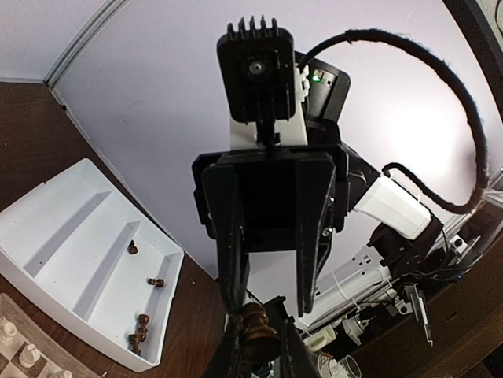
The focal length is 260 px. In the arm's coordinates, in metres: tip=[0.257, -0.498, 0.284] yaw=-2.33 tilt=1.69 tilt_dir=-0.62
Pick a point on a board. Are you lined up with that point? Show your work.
Board: at (55, 360)
Going straight down, the gripper lands at: (261, 333)
Error right in the image ≈ -0.040 m
Error up in the image ≈ 0.053 m (measured parallel to the ground, though from here the point appears below the landing spot)
Image right, in the arm's axes = (cos(yaw), sin(yaw)) = (cos(-2.33), sin(-2.33)) = (-0.688, -0.725)
Image up, in the arm's axes = (-sin(yaw), cos(yaw)) = (0.725, -0.688)
Move = error right × image right + error up × image up = -0.040 × (-0.688, -0.725) + 0.053 × (0.725, -0.688) = (0.066, -0.007) m
New position = tip + move = (0.257, -0.498) + (0.066, -0.007) = (0.323, -0.505) m
Distance to move = √(0.066² + (-0.007)²) = 0.066 m
Lined up (within 0.02 m)? 0.066 ≥ 0.02, so no
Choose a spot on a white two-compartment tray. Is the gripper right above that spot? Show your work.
White two-compartment tray: at (67, 234)
Going straight down, the gripper lands at: (261, 333)
Error right in the image ≈ -0.149 m
Error up in the image ≈ 0.217 m
Image right, in the arm's axes = (cos(yaw), sin(yaw)) = (cos(-2.33), sin(-2.33)) = (-0.688, -0.725)
Image up, in the arm's axes = (-sin(yaw), cos(yaw)) = (0.725, -0.688)
Move = error right × image right + error up × image up = -0.149 × (-0.688, -0.725) + 0.217 × (0.725, -0.688) = (0.260, -0.041) m
New position = tip + move = (0.257, -0.498) + (0.260, -0.041) = (0.517, -0.539) m
Distance to move = √(0.260² + (-0.041)²) = 0.263 m
Lined up (within 0.02 m)? 0.263 ≥ 0.02, so no
